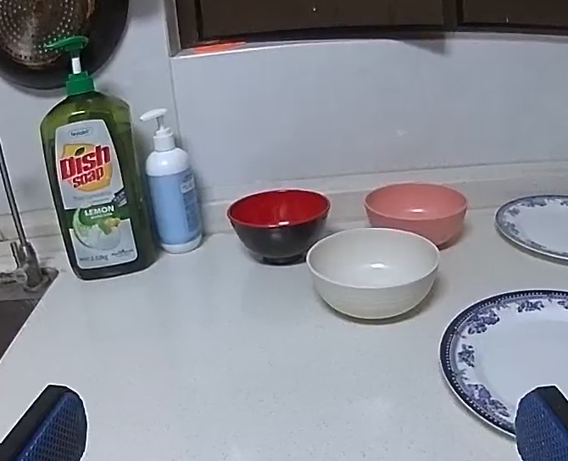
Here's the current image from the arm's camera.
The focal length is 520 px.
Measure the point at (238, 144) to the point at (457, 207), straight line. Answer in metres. 0.283
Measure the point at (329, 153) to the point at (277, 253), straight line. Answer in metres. 0.175
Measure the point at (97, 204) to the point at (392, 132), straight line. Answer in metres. 0.377
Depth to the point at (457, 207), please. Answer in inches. 23.7
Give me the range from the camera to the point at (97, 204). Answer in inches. 21.8
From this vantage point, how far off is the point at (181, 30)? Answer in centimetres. 65.0
